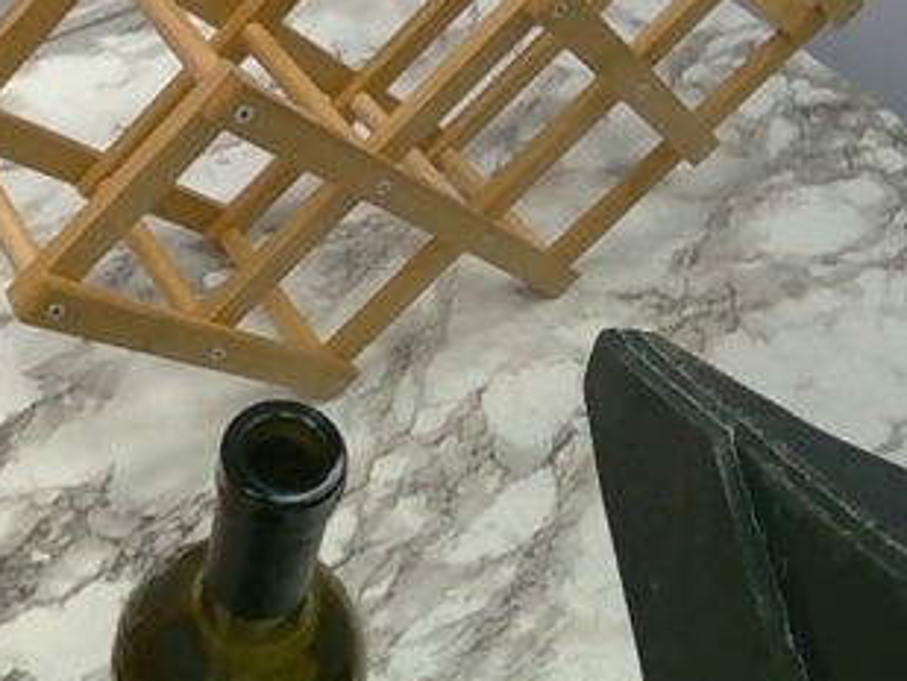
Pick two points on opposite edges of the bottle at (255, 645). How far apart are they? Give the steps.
True size ≈ 6.9 cm
Opposite edges: (115, 645), (362, 645)
Size in pixels = 362 - 115 = 247 px
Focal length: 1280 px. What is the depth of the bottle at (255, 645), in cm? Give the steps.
Distance from the camera = focal length × true size / size in pixels = 1280 × 6.9 / 247 = 35.8 cm
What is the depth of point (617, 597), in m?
0.59
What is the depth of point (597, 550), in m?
0.61
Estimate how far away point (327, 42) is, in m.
0.86
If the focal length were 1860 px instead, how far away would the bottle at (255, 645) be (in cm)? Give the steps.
Distance from the camera = focal length × true size / size in pixels = 1860 × 6.9 / 247 = 52.0 cm
